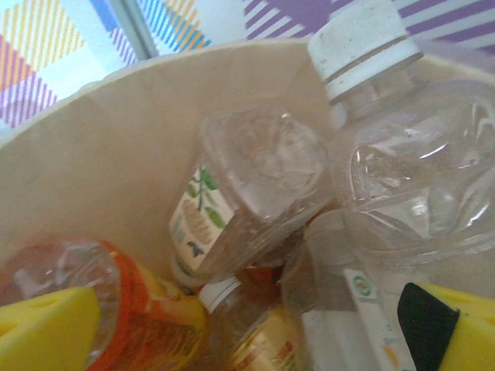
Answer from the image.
Input: Would shifting the gripper to the right, as the camera sees it, shrink its sideways misalignment with the orange-label bottle at 116,309?
Output: no
Input: Hooking the bin at 116,147 and towing it leftward across the picture would take it which way, away from the centre or toward the centre?
Output: away from the centre
Input: If someone blew on the bin at 116,147 from the side facing the middle of the photo, which way would it drift in the image, left or right?
Output: left
Input: If the orange-label bottle at 116,309 were pushed sideways toward the image's nearest edge, would it go right or left?
Output: left
